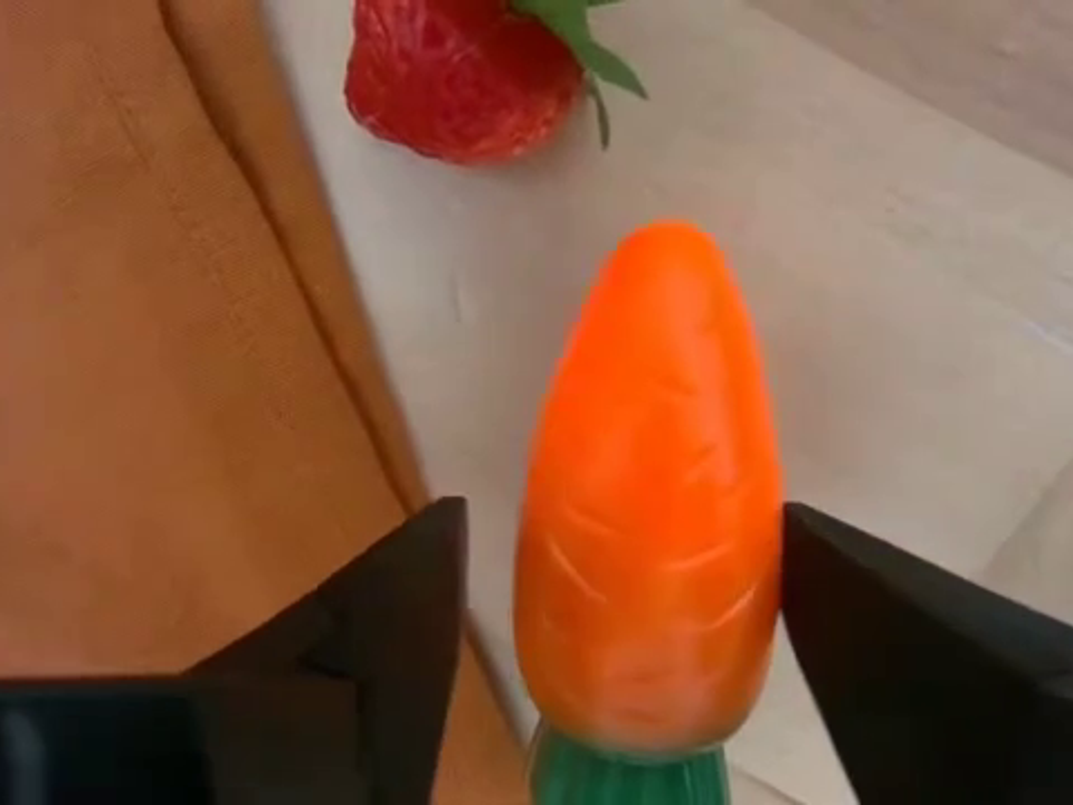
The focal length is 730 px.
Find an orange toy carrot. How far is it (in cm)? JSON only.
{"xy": [647, 484], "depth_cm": 9.0}
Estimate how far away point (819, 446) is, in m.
0.122
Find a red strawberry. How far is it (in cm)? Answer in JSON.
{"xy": [468, 81], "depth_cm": 9.3}
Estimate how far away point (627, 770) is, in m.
0.097
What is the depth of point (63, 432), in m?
0.131
